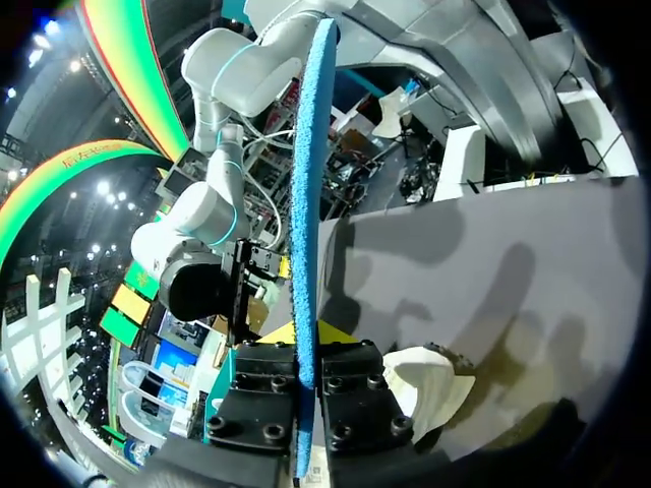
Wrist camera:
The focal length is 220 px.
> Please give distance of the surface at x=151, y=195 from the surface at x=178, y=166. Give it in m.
4.96 meters
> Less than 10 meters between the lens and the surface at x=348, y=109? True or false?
true
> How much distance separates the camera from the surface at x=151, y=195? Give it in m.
5.10 meters
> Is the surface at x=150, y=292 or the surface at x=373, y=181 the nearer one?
the surface at x=373, y=181
